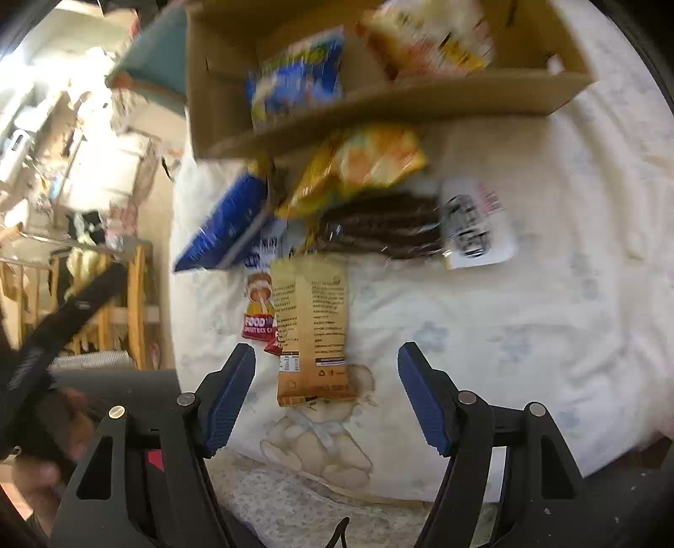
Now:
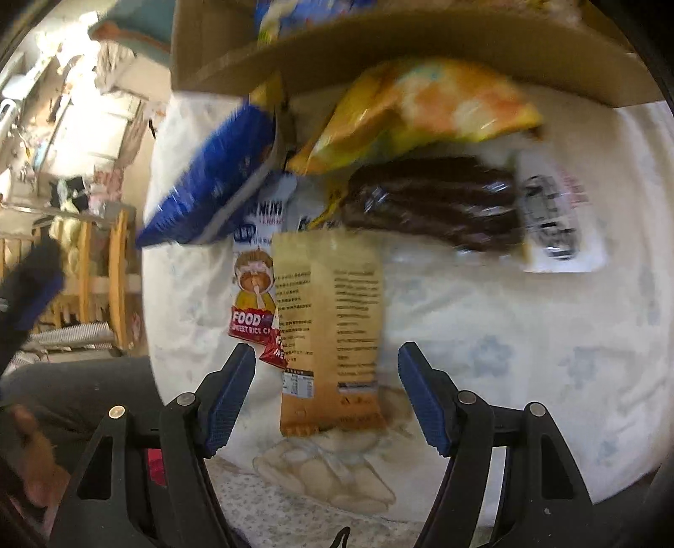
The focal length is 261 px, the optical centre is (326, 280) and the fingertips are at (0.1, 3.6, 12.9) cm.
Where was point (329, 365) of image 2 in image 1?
[309, 346]
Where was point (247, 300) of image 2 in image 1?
[255, 308]
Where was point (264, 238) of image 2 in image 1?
[266, 263]
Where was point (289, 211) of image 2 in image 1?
[283, 243]
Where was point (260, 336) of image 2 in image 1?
[265, 334]
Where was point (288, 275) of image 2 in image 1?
[281, 287]
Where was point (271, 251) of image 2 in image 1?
[270, 272]
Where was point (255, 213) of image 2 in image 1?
[259, 246]
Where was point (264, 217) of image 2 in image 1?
[265, 248]
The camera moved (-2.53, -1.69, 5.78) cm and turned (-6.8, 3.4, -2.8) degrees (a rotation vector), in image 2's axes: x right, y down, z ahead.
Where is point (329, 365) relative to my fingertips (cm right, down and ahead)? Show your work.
Match in image 1: (309, 346)
Lens distortion: small
With the camera's turn undone = (309, 346) rotated by (6.8, -3.4, 2.8) degrees = (291, 313)
Parallax in y = 313 - 365 = -52 px
Pixels from centre = 313 - 280 = 33 px
Depth = (focal length · move down - pixels from centre · move ahead) / parallax = (261 · (-1.69) - 33 · 5.78) / (-52) = (-441.09 - 190.74) / (-52) = -631.83 / (-52) = 12.2 cm
Right of the camera = (x - centre x) · depth / focal length = (329 - 326) · 12.2 / 261 = 0.1 cm
Down from the camera = (y - centre y) · depth / focal length = (365 - 280) · 12.2 / 261 = 4.0 cm
Offset = (right, down, depth) - fingertips = (0.1, 4.0, 12.2) - (0.1, 3.6, 12.9) = (0.0, 0.4, -0.7) cm
Is that point where the fingertips would close? yes
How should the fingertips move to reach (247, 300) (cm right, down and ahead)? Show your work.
Match in image 1: (255, 308)
Lens distortion: small
With the camera's turn undone = (255, 308) rotated by (6.8, -3.4, 2.8) degrees = (238, 273)
Parallax in y = 273 - 300 = -27 px
Pixels from centre = 273 - 280 = -7 px
Depth = (focal length · move down - pixels from centre · move ahead) / parallax = (261 · (-1.69) - (-7) · 5.78) / (-27) = (-441.09 - (-40.46)) / (-27) = -400.63 / (-27) = 14.8 cm
Right of the camera = (x - centre x) · depth / focal length = (247 - 326) · 14.8 / 261 = -4.5 cm
Down from the camera = (y - centre y) · depth / focal length = (300 - 280) · 14.8 / 261 = 1.1 cm
Offset = (right, down, depth) - fingertips = (-4.5, 1.1, 14.8) - (0.1, 3.6, 12.9) = (-4.6, -2.5, 1.9) cm
Is that point where the fingertips would close? no
